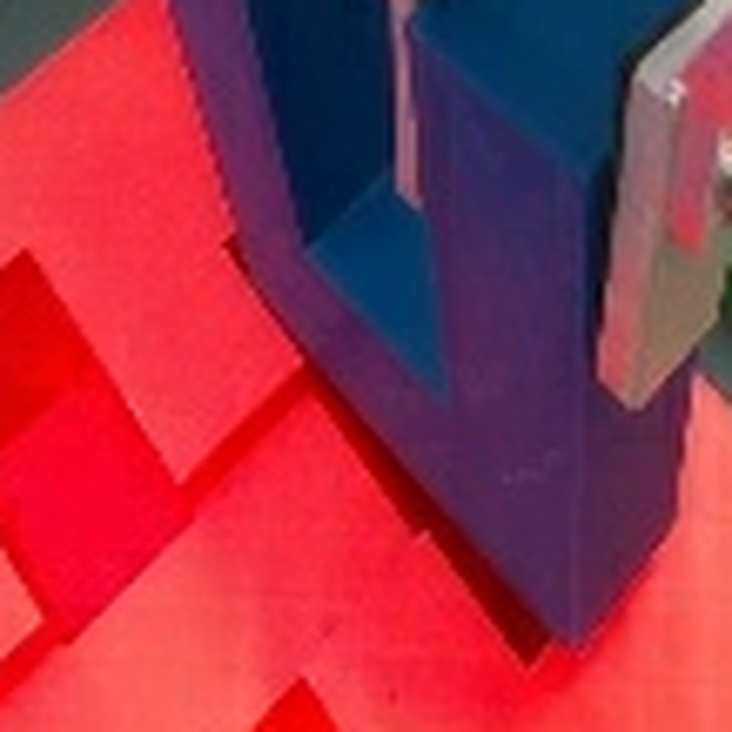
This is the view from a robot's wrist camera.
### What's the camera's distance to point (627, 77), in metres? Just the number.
0.116

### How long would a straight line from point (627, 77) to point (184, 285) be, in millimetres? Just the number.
150

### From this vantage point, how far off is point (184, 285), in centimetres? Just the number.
24.8

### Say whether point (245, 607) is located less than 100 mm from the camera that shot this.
No.

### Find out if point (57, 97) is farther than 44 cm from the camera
No.

